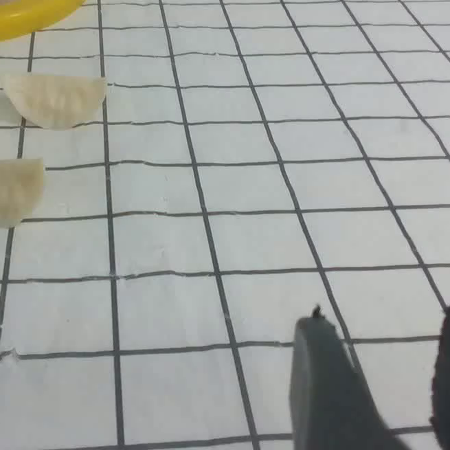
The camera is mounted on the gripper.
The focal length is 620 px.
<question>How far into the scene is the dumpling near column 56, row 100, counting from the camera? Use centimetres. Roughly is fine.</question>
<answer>The dumpling near column 56, row 100 sits about 36 cm away.</answer>
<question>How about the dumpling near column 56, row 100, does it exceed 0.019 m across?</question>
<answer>yes</answer>
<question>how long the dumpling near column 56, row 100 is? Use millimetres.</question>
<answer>Probably 52 mm.</answer>
